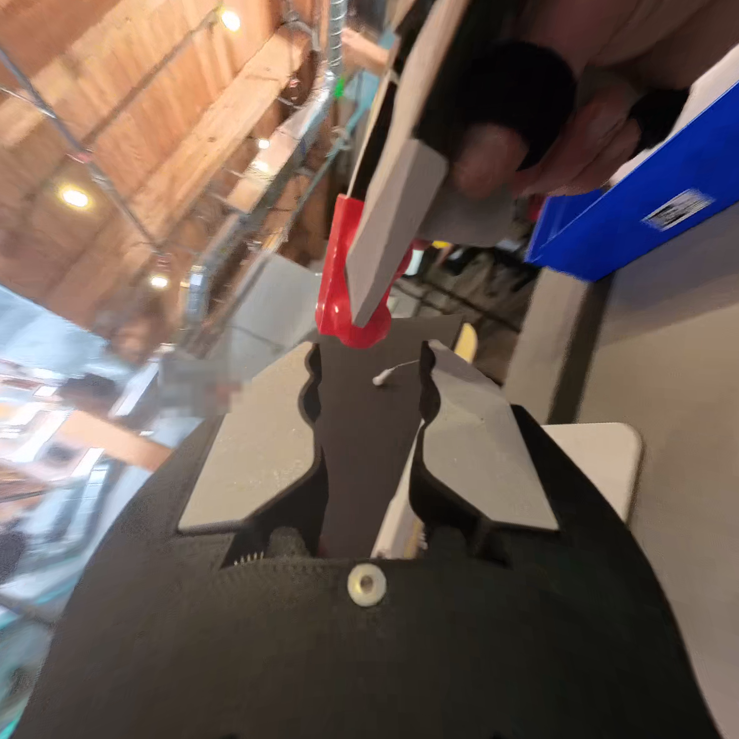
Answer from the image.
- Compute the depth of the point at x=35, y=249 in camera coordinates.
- Around 2.29 m
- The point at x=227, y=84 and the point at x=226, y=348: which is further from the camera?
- The point at x=226, y=348
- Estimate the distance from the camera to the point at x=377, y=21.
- Around 3.53 m
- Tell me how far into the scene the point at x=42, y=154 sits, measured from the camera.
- Around 2.07 m
